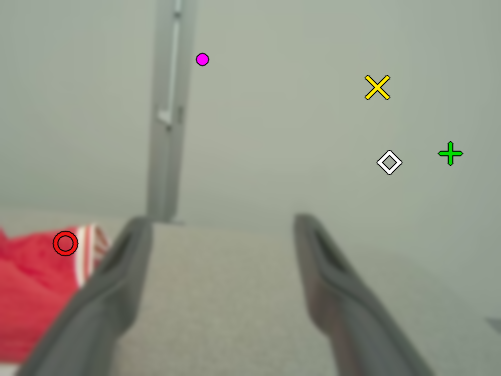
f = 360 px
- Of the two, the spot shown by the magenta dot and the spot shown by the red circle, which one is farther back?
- The spot shown by the magenta dot.
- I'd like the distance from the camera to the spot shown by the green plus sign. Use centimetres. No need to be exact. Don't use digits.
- Eighty centimetres.
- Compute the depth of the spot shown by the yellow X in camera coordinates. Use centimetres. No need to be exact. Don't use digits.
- Seventy-three centimetres.
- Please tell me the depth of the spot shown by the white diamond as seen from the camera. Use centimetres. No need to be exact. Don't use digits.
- Seventy-nine centimetres.
